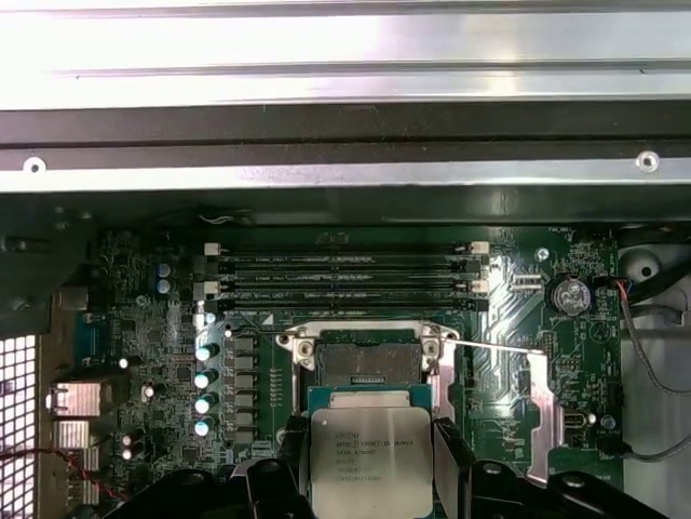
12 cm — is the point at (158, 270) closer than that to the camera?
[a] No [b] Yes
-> [a]
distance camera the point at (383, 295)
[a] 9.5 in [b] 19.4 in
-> [a]
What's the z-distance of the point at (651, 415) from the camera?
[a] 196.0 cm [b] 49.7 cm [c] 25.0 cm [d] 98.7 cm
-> [c]
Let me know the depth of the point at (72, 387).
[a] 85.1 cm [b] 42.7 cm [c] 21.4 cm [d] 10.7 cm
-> [c]
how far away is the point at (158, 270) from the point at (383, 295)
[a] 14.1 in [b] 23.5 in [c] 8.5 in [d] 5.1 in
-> [d]
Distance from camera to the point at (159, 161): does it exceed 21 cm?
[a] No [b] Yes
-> [a]
